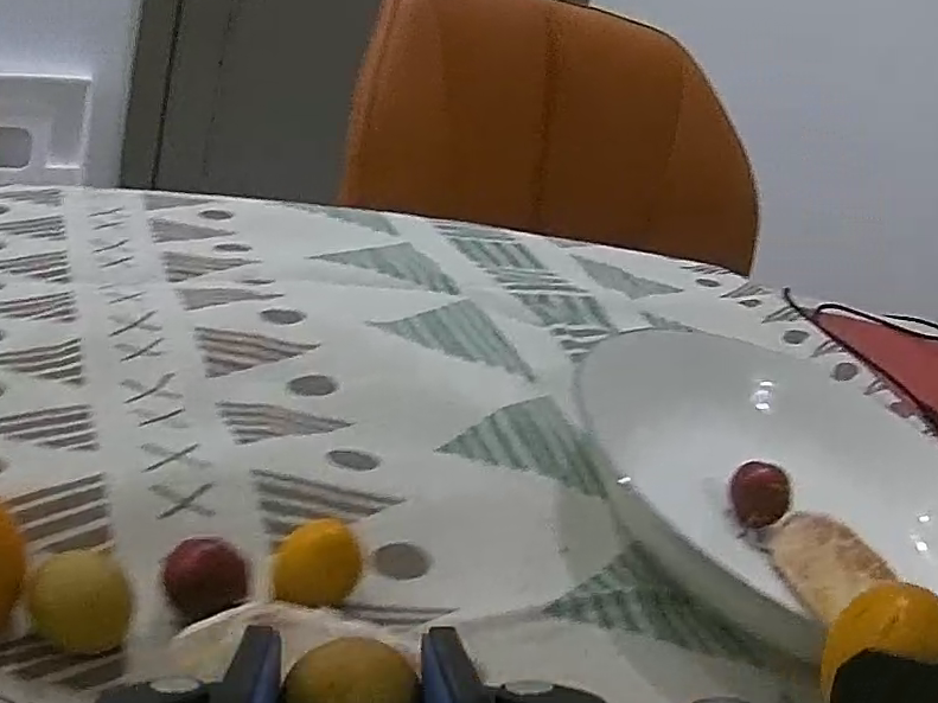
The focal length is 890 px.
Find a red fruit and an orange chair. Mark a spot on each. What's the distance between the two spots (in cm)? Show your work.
Red fruit: pixel (206, 574), depth ≈ 22.4 cm
Orange chair: pixel (552, 109), depth ≈ 81.8 cm
Offset across the image ≈ 43.0 cm
Depth offset = 81.8 − 22.4 = 59.4 cm
Total distance = √(offset across the image² + depth offset²) = √(43.0² + 59.4²) = 73.3 cm
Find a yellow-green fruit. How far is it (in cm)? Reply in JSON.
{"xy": [82, 602], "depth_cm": 20.7}
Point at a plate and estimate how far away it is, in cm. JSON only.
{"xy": [648, 392], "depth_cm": 35.1}
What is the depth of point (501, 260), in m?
0.51
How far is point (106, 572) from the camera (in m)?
0.21
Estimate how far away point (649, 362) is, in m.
0.36
